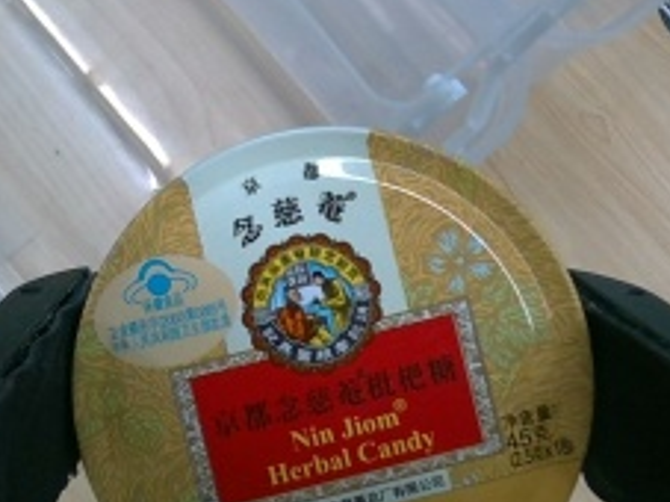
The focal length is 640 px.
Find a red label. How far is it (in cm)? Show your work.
Location: (305, 429)
Edges: (205, 444), (466, 379)
Size in the image = sqrt((466 - 205)^2 + (444 - 379)^2) = 269 px
True size ≈ 3.4 cm
Depth = focal length * true size / size in the image = 640 * 3.4 / 269 = 8.1 cm
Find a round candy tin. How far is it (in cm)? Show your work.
Location: (332, 376)
Edges: (75, 373), (588, 373)
Size in the image = 588 - 75 = 513 px
True size ≈ 6.5 cm
Depth = focal length * true size / size in the image = 640 * 6.5 / 513 = 8.1 cm
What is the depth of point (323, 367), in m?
0.08
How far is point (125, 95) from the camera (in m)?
0.30
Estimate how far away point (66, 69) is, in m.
0.29
